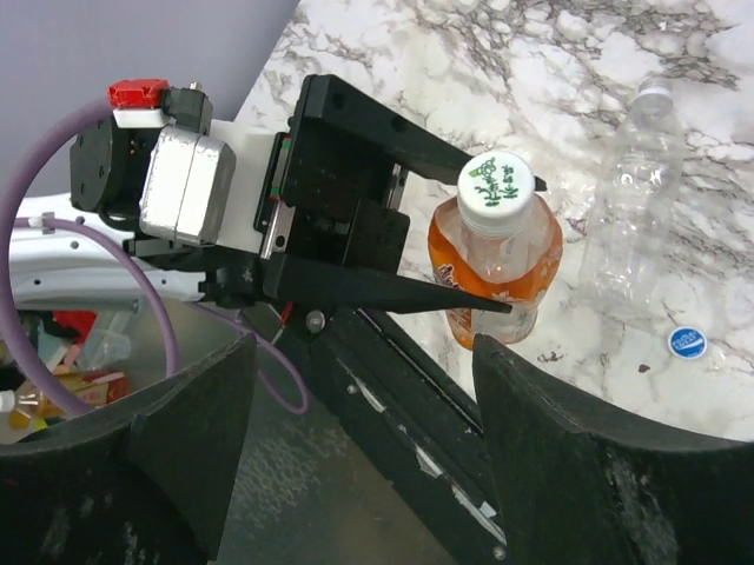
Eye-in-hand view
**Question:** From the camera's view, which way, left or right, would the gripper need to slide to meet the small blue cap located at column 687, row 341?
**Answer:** Right

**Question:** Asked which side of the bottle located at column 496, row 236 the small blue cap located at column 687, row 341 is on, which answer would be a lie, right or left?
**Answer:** Left

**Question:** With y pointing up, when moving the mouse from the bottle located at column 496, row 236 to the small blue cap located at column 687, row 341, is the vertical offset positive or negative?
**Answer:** Negative

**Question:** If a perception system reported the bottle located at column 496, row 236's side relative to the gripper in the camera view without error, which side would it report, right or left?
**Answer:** Right

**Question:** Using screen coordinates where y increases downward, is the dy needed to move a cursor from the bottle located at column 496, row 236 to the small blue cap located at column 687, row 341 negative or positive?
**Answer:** Positive

